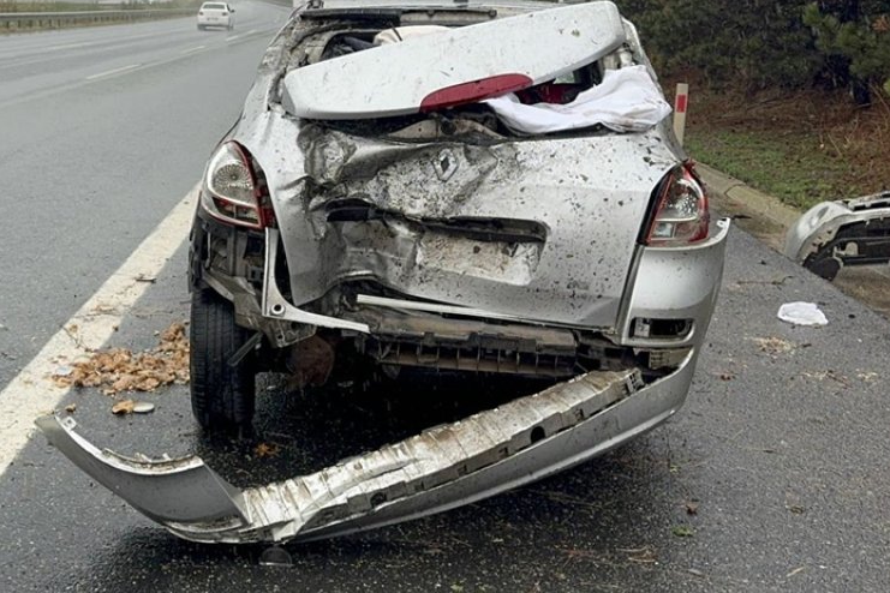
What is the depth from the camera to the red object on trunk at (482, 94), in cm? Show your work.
Edge pixels: (419, 105), (531, 79)
Real span across the line of sight ≈ 37.2 cm
Span in the image = √((531 - 419)² + (105 - 79)²) = 115 px
Focal length ≈ 1220 px
Distance = focal length × real span / span in the image = 1220 × 37.2 / 115 = 394.6 cm
